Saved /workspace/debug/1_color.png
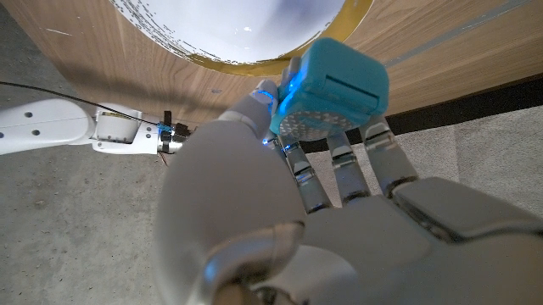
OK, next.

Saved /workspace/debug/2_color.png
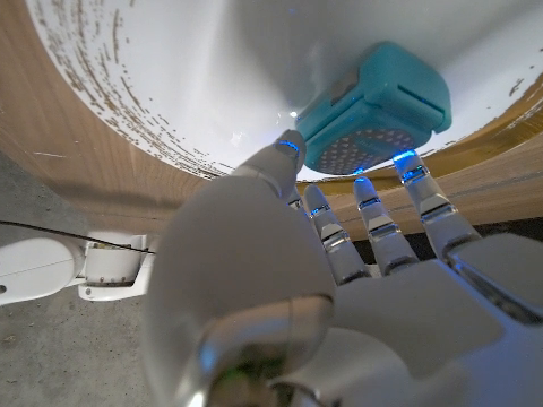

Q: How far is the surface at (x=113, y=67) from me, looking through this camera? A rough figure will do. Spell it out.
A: one hundred twenty-eight millimetres
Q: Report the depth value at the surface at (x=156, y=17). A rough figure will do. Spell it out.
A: one hundred eight millimetres
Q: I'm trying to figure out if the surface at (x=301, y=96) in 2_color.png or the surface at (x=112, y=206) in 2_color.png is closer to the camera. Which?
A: the surface at (x=301, y=96) in 2_color.png
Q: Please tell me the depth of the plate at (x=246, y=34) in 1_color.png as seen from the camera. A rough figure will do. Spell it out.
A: two hundred forty-one millimetres
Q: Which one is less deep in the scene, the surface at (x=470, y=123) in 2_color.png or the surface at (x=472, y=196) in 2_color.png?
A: the surface at (x=470, y=123) in 2_color.png
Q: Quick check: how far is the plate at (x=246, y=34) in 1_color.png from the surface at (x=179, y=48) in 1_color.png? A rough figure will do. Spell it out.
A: ninety-four millimetres
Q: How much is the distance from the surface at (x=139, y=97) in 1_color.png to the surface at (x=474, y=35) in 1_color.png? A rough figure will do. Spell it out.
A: six hundred four millimetres
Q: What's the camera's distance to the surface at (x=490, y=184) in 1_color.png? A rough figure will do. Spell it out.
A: three hundred thirty-nine millimetres
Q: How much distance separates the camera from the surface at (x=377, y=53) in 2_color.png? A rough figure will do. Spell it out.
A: one hundred seven millimetres
